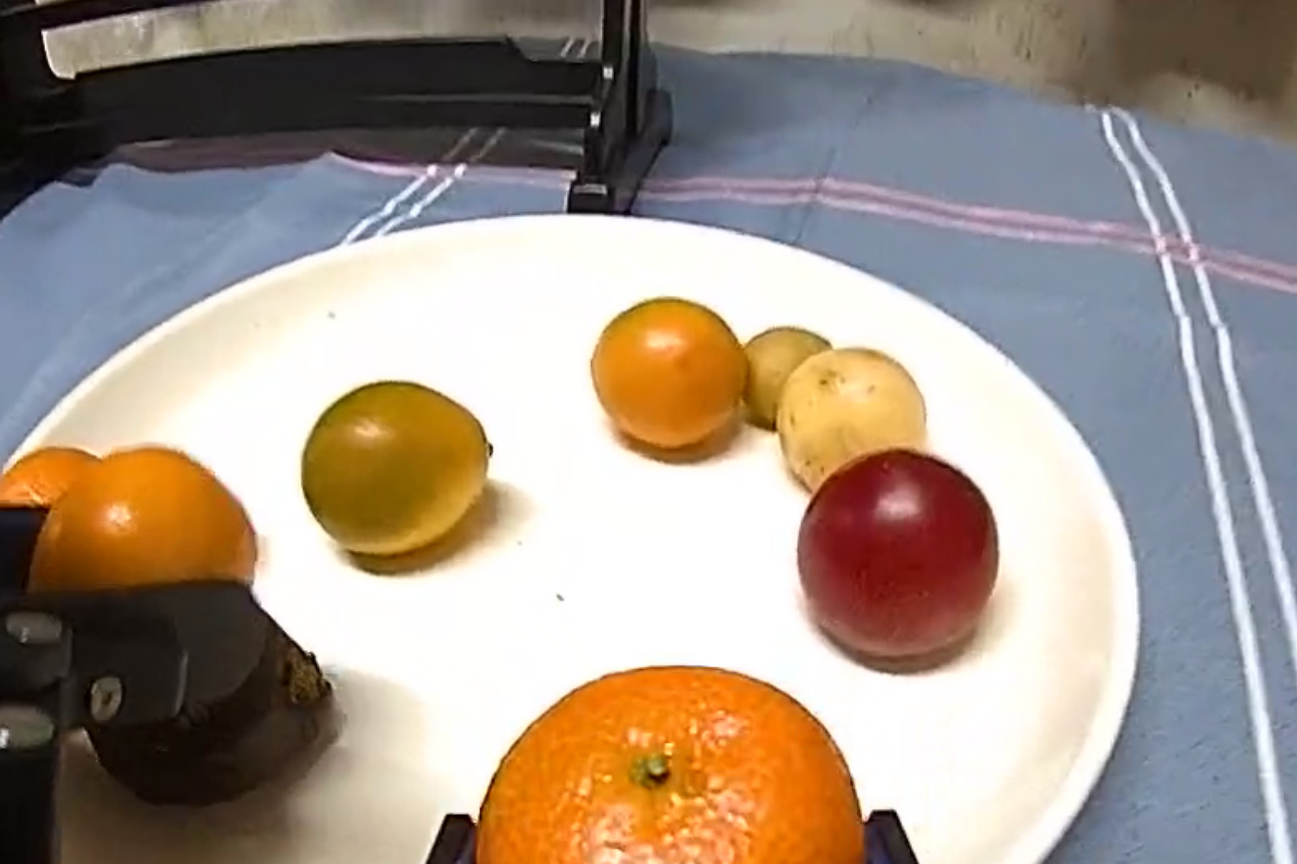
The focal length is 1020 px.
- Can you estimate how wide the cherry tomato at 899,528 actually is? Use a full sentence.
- The span of the cherry tomato at 899,528 from edge to edge is 4.0 cm.
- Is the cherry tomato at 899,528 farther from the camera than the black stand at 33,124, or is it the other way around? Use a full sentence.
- Comparing the cherry tomato at 899,528 with the black stand at 33,124, the object at greater depth is the black stand.
